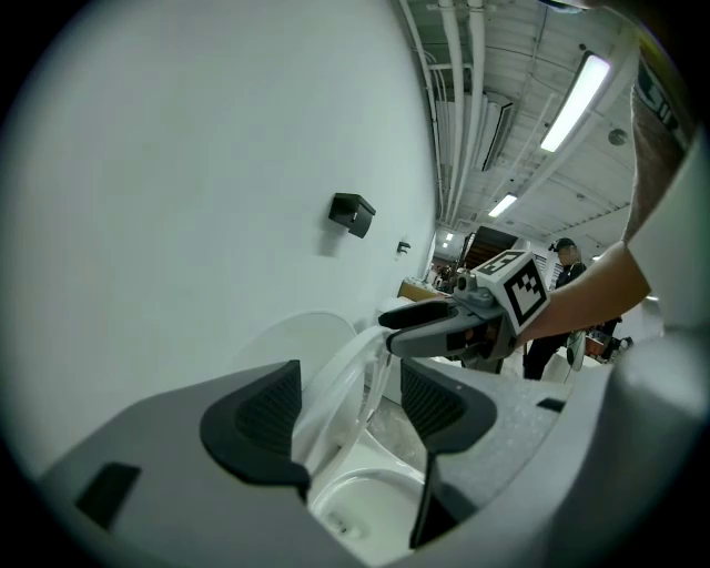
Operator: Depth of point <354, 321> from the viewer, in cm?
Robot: Approx. 122 cm
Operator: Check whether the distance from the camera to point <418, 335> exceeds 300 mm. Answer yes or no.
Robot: No
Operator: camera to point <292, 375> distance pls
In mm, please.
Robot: Approx. 78 mm
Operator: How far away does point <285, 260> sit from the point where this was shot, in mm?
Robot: Approx. 497 mm
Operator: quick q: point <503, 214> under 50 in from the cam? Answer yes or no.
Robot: No
